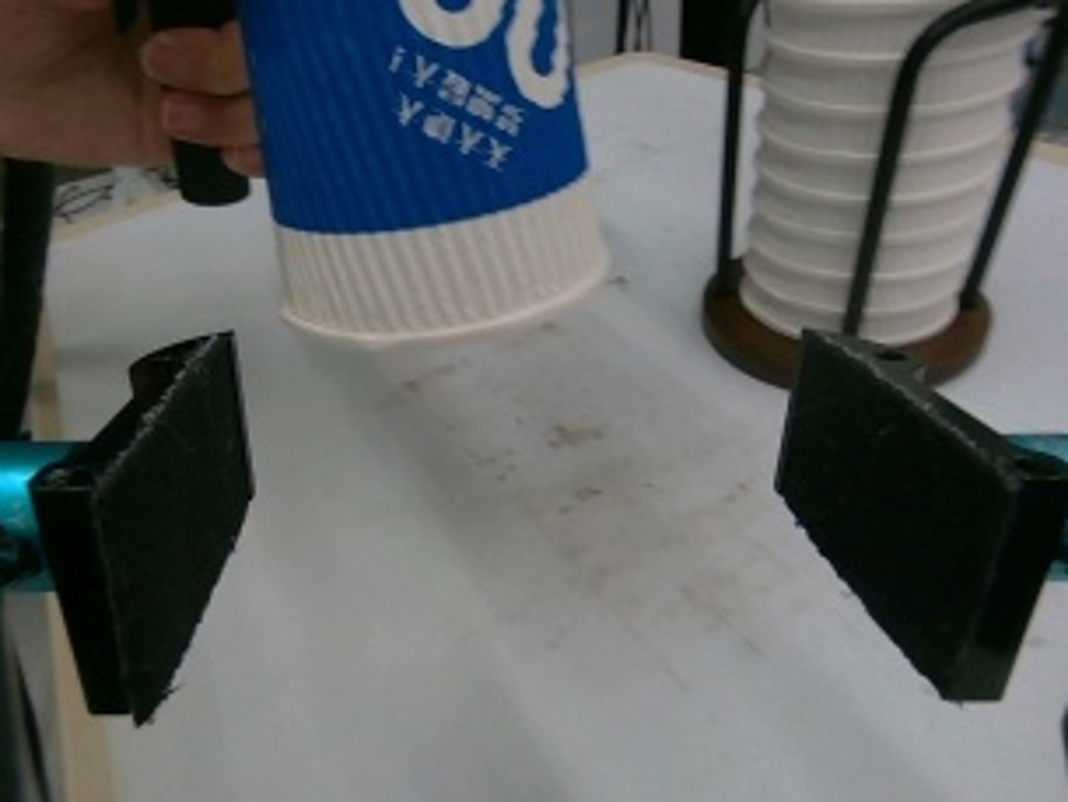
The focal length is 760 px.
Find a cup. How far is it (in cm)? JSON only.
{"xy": [414, 96], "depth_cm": 12.7}
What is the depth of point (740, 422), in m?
0.28
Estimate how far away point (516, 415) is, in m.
0.30
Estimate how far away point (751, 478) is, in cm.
25.3
